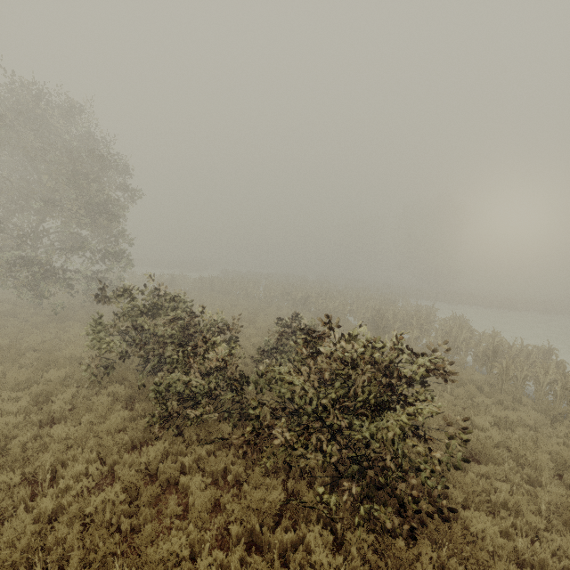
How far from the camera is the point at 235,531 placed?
4801 millimetres

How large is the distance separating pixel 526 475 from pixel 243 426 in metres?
7.17

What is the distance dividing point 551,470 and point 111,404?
11.5m

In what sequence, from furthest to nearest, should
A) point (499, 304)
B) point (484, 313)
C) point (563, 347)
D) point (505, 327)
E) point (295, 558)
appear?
point (499, 304)
point (484, 313)
point (505, 327)
point (563, 347)
point (295, 558)

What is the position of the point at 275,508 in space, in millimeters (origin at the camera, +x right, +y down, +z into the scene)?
(-164, 3920, 5008)

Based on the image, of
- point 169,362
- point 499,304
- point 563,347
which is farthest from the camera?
point 499,304

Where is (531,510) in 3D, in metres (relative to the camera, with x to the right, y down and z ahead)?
(5.28, 4.84, 6.11)

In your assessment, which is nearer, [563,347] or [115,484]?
[115,484]

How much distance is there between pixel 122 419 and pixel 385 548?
658 centimetres

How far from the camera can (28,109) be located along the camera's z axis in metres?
13.9

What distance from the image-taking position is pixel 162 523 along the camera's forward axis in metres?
5.09

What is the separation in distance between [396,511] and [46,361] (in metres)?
11.7

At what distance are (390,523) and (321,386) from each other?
8.02 ft

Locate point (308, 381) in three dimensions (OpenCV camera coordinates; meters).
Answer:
(0.50, 2.04, 6.02)

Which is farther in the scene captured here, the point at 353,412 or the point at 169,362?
the point at 169,362

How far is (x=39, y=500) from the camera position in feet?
15.9

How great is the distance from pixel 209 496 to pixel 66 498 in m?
2.46

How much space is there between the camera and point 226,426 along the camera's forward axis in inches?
281

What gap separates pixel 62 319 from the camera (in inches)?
607

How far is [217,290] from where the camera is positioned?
30.1 metres

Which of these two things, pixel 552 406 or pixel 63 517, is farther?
pixel 552 406

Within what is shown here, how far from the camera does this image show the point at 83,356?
10.5 meters

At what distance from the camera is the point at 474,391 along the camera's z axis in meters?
10.7
